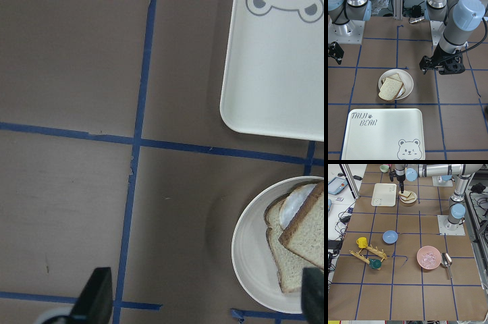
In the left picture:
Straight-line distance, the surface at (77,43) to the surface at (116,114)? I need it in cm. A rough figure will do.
10 centimeters

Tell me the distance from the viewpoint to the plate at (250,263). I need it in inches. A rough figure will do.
17 inches

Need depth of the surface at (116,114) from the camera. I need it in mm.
399 millimeters

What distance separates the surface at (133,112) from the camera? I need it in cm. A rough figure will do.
40 centimeters

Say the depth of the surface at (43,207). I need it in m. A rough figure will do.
0.42 meters

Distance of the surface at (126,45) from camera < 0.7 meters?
yes

